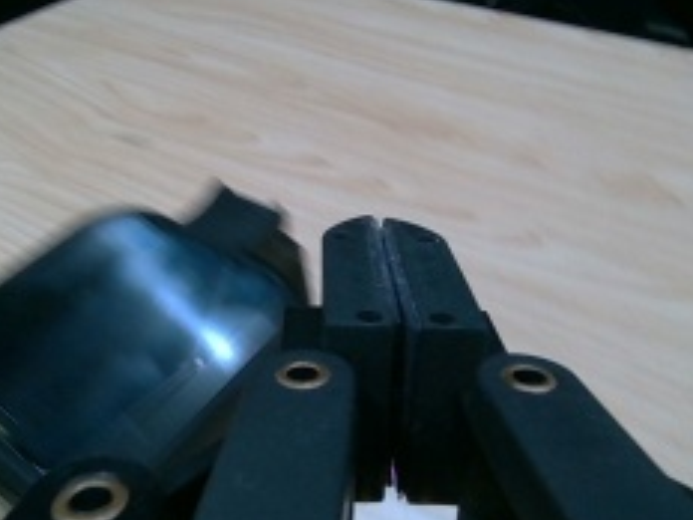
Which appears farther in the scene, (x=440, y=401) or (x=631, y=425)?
(x=631, y=425)

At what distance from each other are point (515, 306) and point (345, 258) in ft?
0.624

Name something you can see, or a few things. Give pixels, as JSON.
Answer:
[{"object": "lid", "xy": [103, 342]}]

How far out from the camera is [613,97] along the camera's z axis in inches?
15.54

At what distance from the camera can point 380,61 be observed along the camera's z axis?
44.0cm

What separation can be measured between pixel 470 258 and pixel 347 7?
297mm

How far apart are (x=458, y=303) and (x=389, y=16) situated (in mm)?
456

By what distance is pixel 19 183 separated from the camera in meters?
0.345

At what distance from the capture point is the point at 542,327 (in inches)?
10.36

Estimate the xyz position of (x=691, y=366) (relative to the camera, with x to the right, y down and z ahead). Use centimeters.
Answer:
(12.9, 4.0, 24.7)

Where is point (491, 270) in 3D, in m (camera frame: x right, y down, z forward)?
(0.063, 0.004, 0.288)

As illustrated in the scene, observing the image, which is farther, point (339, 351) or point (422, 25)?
point (422, 25)

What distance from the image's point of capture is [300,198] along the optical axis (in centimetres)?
32.9

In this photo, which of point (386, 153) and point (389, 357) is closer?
point (389, 357)

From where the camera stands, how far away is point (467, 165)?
34.7 centimetres

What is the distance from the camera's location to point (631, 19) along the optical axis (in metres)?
1.458

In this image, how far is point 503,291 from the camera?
277mm

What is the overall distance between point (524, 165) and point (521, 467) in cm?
30.2
